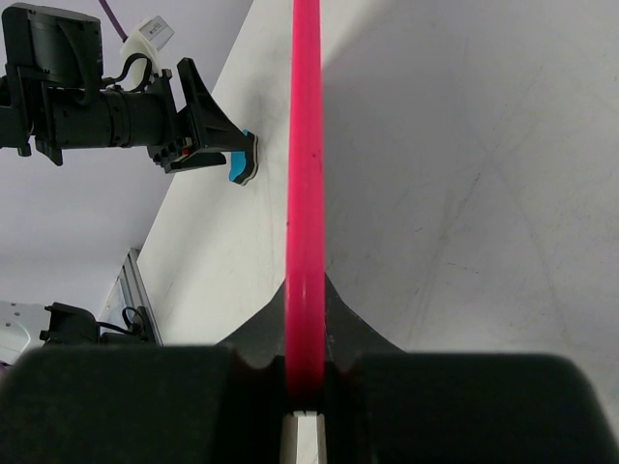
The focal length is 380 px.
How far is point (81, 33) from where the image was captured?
1.049 feet

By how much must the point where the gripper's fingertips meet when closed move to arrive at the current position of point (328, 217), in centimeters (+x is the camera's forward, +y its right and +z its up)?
(20.4, 1.8, 3.6)

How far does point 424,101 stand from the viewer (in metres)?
0.305

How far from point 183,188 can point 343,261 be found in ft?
1.462

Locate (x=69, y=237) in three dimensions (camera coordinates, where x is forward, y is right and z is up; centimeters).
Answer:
(74.1, -47.8, 0.0)

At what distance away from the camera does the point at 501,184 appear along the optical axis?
0.237 m

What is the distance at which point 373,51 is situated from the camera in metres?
0.373

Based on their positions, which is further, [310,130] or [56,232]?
[56,232]

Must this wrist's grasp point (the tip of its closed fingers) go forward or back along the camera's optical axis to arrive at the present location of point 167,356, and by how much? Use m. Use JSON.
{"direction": "back", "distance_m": 0.116}

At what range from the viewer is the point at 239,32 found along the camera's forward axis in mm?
742

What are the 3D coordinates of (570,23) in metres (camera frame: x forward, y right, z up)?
(0.233, 0.162, 0.133)

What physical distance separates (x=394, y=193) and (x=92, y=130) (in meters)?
0.288

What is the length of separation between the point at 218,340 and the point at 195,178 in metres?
0.312

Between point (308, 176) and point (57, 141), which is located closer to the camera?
point (308, 176)

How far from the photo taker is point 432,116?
0.964ft

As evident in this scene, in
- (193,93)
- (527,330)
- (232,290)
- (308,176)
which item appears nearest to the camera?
(308,176)

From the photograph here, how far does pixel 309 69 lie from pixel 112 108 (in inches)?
13.71

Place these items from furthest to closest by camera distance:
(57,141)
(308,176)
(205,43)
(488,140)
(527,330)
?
(205,43) → (57,141) → (488,140) → (527,330) → (308,176)

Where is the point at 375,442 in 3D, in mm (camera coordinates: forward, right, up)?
(30, 5, -16)

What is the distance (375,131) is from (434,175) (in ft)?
0.278

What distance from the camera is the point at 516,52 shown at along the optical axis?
0.254m

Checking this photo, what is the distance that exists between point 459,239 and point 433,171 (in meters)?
0.059

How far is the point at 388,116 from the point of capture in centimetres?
33.2

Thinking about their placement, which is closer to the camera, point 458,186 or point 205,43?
point 458,186

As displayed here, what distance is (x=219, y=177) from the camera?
56.7 centimetres

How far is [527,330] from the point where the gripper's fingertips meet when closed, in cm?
13.5

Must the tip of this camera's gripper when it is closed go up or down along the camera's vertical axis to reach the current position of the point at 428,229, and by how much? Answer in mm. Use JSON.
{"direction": "up", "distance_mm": 23}
